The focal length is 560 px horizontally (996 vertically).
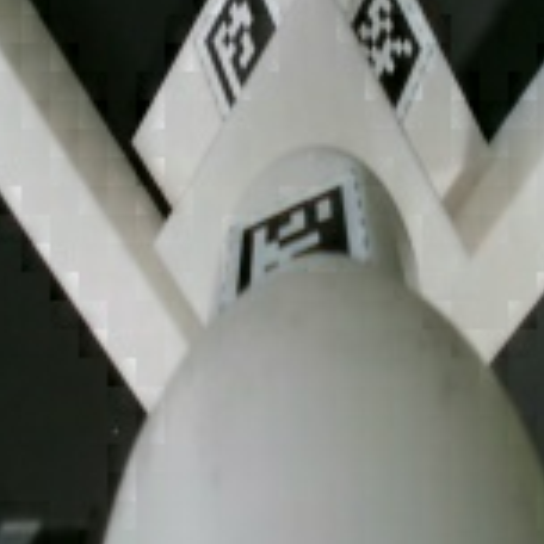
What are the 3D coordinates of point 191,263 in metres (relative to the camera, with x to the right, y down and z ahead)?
(-0.020, -0.001, 0.143)

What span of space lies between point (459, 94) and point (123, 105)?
11.4 centimetres

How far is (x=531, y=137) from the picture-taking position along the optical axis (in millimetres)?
175

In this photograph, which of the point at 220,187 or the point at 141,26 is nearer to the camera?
the point at 220,187

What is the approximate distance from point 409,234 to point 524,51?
0.08 meters

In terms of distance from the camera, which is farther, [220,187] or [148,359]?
[148,359]

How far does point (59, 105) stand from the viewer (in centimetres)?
17.6

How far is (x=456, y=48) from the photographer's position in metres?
0.19

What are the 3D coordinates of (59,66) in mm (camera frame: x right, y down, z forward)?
(-69, -38, 185)

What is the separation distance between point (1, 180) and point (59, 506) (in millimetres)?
94

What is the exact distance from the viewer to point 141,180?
7.91 inches

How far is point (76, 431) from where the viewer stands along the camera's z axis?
0.23 m

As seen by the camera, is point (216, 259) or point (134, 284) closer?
point (216, 259)

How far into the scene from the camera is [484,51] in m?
0.19

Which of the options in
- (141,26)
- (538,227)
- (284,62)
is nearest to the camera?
(284,62)

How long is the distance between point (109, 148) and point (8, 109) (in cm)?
3.0

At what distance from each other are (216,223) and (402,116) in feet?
0.22

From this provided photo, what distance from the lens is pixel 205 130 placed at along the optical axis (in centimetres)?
18.7

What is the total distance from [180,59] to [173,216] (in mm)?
56

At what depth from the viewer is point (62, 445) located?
9.03 inches

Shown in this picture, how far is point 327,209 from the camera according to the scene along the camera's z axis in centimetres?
9.9

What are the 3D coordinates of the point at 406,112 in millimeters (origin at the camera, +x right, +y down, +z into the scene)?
(42, -28, 175)

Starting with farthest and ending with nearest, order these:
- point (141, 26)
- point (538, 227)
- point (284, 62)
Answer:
point (141, 26) → point (538, 227) → point (284, 62)
